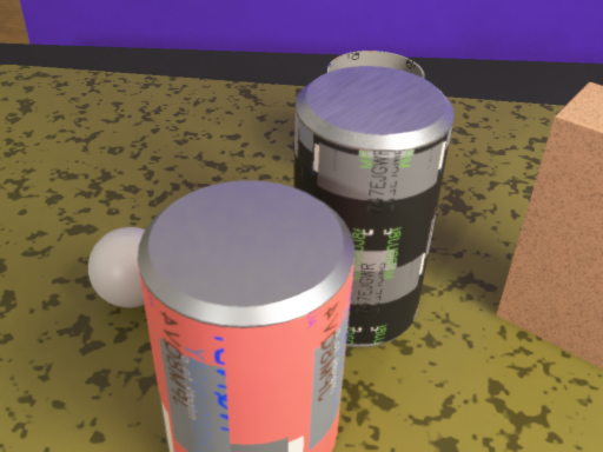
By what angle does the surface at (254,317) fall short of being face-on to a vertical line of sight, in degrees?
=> roughly 45°
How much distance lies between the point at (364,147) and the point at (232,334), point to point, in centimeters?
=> roughly 9.4 cm
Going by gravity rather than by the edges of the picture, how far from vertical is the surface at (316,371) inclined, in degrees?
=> roughly 0°
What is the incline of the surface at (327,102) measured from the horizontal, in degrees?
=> roughly 0°
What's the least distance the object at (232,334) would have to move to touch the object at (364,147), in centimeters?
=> roughly 2.1 cm
